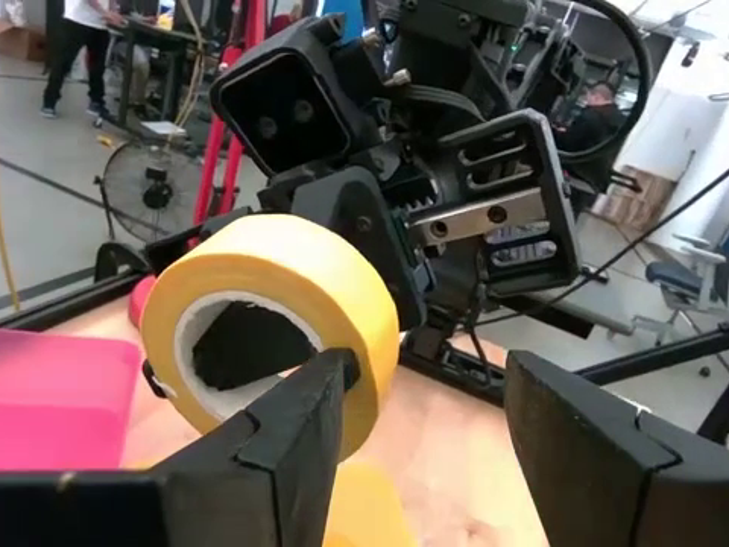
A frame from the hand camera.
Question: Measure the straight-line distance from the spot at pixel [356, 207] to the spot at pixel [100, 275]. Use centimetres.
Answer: Approximately 59.4 cm

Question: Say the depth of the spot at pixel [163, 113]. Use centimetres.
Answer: Approximately 420.1 cm

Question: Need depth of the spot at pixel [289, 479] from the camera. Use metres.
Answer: Approximately 0.066 m

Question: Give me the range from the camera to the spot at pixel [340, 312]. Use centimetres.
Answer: Approximately 10.0 cm

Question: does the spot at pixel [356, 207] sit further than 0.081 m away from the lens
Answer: Yes

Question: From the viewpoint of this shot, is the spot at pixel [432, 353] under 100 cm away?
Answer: Yes

